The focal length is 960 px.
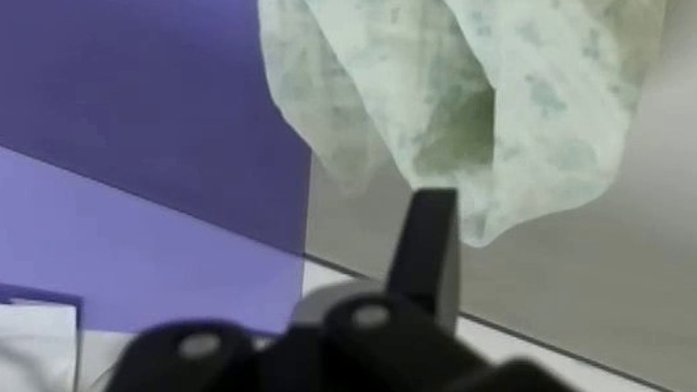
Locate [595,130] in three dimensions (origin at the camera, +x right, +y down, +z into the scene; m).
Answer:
(0.075, -0.020, 0.285)

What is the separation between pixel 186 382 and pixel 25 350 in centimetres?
40.0

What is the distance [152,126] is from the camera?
40.8cm

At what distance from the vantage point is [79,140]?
1.363 ft

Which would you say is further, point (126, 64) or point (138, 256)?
point (138, 256)

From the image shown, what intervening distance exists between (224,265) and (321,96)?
12.7 centimetres

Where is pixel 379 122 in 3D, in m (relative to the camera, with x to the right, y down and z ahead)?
(0.011, -0.025, 0.327)

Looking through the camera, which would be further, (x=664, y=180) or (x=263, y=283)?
(x=263, y=283)

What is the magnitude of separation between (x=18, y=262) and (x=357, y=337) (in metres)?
0.37

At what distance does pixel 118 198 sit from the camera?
1.417ft

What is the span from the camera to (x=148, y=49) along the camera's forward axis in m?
0.39

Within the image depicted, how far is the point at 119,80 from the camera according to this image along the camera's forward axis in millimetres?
396

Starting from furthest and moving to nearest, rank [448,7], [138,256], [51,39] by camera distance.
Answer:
1. [138,256]
2. [51,39]
3. [448,7]

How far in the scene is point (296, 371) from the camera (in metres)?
0.12

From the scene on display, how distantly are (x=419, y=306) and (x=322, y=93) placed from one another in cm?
23.1

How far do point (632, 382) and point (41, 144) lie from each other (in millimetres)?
294

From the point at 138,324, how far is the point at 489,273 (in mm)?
163

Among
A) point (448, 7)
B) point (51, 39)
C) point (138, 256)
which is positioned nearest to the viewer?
point (448, 7)

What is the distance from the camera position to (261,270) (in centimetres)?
45.0

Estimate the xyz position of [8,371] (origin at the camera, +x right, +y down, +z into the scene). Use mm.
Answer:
(-152, 79, 493)

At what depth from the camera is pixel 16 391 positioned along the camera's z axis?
1.636ft

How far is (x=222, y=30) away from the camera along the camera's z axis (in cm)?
37.8
